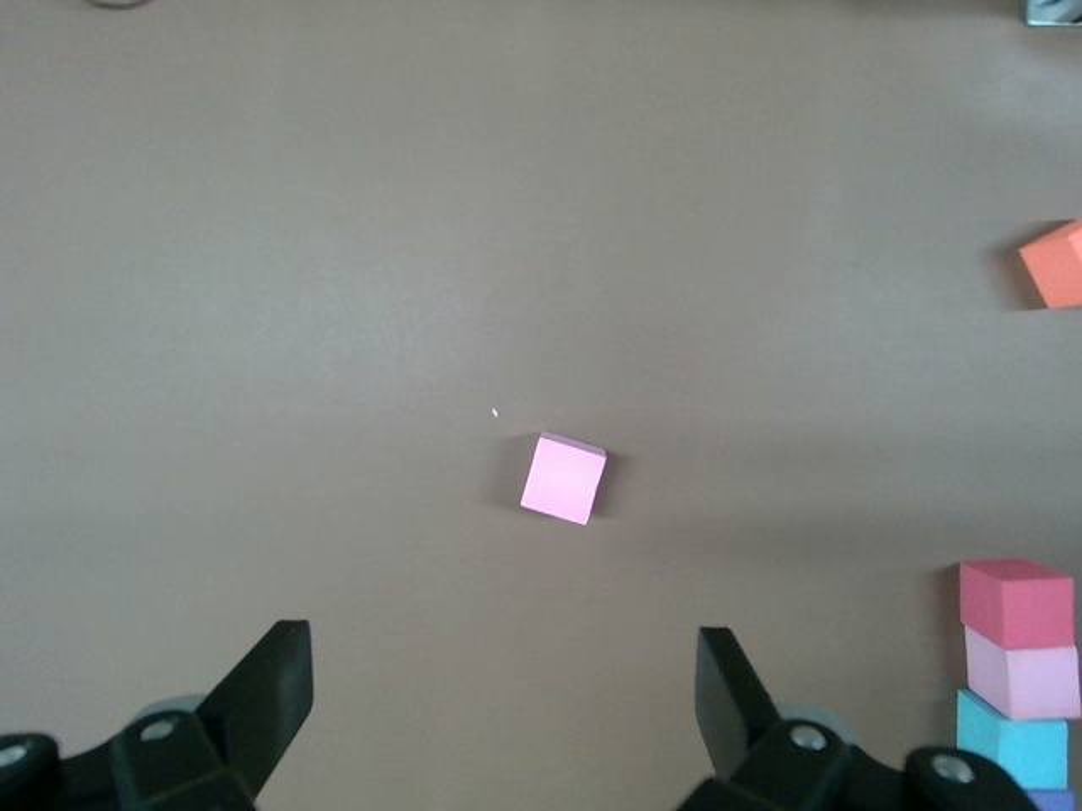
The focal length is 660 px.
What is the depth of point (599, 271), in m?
0.613
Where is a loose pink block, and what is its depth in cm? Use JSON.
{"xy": [565, 478], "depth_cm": 56.6}
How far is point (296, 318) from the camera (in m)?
0.624
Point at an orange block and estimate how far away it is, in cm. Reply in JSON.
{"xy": [1055, 267], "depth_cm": 57.2}
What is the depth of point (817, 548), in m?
0.621
